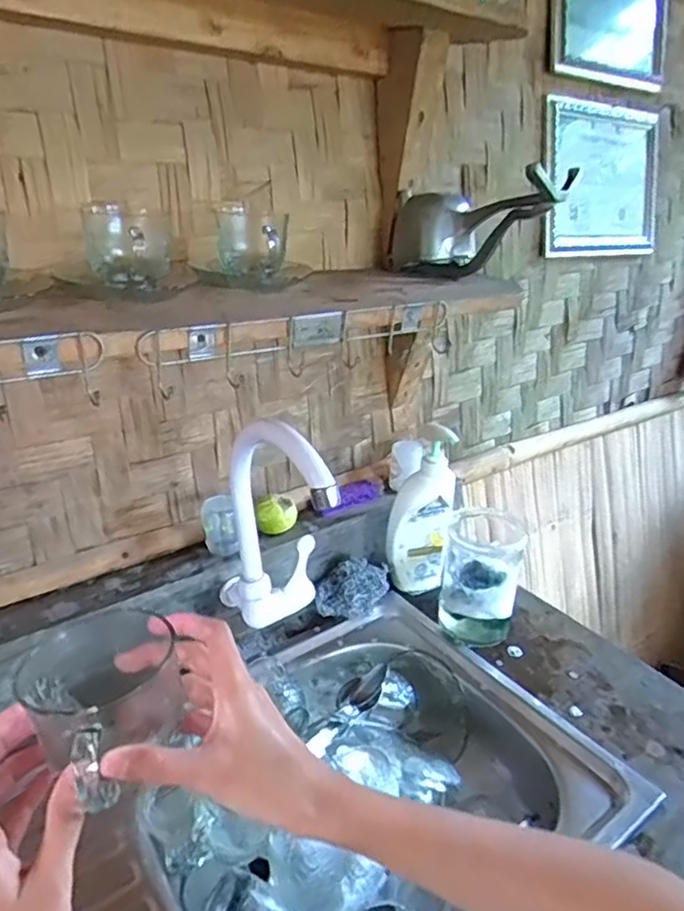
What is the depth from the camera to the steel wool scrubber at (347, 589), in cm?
84.8
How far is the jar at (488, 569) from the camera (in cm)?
82.0
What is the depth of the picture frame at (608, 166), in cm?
119.5
